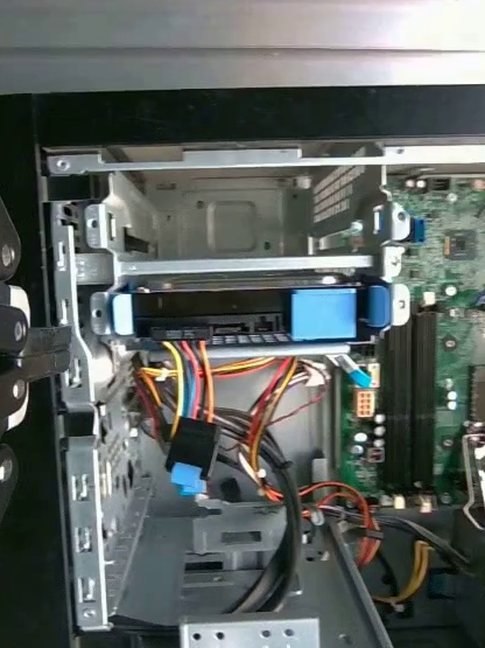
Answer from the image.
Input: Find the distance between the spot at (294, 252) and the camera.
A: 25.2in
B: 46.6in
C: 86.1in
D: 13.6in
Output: D
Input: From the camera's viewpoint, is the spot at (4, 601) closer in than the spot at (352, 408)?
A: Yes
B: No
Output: A
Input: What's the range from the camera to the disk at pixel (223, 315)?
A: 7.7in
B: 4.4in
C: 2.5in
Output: A
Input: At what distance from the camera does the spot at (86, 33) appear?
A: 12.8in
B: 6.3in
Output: A
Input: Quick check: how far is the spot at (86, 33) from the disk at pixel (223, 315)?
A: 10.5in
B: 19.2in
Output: A
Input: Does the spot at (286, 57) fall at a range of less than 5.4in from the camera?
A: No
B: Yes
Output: A
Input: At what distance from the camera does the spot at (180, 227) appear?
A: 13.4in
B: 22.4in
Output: A
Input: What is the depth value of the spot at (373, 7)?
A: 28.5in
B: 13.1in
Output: B
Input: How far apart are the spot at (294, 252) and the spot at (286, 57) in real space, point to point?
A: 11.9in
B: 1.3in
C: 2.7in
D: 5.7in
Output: D
